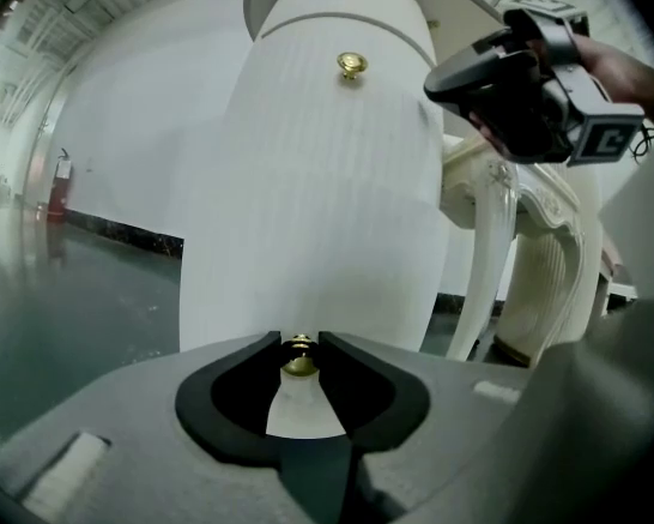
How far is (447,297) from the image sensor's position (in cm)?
70.1

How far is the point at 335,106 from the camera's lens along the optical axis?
0.406 ft

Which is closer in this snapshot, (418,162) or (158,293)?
(418,162)

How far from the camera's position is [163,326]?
259 mm

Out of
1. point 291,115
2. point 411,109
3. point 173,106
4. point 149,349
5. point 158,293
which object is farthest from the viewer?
point 173,106

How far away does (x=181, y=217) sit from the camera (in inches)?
22.68

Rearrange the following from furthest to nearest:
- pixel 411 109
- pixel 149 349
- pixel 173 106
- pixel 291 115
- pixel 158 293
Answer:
pixel 173 106
pixel 158 293
pixel 149 349
pixel 411 109
pixel 291 115

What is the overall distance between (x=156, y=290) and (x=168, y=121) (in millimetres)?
791

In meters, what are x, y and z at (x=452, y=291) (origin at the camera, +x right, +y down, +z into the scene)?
(0.529, 0.133, 0.700)

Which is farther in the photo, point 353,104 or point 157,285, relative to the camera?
point 157,285

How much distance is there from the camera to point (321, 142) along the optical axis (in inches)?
5.02

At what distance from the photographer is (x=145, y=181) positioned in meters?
0.530

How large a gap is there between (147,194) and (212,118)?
0.452 m

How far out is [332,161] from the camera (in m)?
0.132

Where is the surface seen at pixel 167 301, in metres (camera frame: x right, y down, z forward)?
(-0.377, 0.104, 0.334)

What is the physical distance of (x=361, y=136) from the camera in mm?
132

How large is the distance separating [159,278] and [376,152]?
2.079ft

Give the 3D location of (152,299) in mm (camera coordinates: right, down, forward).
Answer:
(-413, 101, 318)

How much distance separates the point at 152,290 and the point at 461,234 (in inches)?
42.34

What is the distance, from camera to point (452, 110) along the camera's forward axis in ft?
0.433

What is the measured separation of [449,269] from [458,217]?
1.289 ft

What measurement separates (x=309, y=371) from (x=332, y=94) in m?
0.217

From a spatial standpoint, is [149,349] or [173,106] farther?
[173,106]
